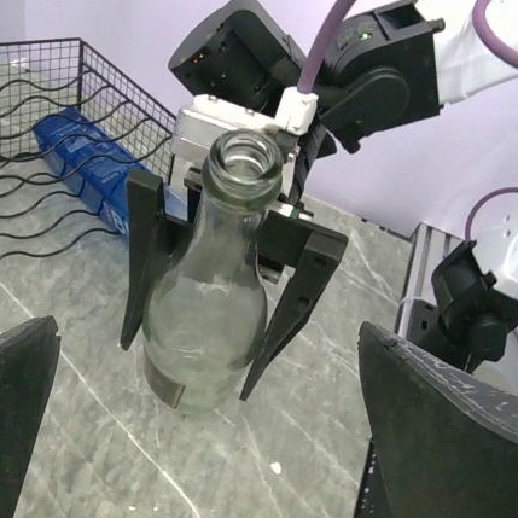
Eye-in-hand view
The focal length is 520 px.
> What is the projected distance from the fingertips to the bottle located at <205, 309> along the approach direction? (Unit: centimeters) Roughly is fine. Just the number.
8
